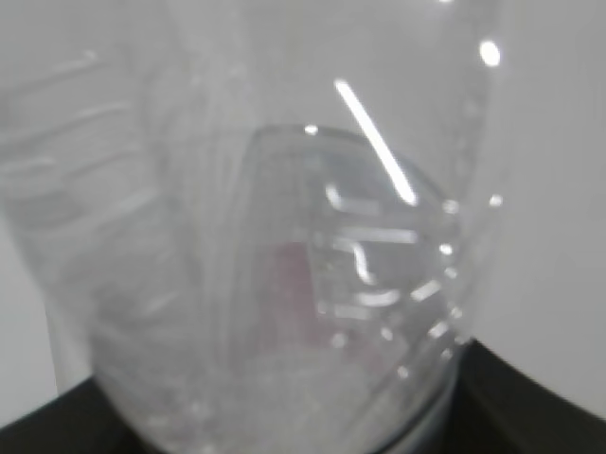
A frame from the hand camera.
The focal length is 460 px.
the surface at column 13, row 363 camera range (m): 0.377
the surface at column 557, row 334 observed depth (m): 0.303
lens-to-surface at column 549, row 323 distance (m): 0.305
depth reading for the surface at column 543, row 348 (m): 0.300
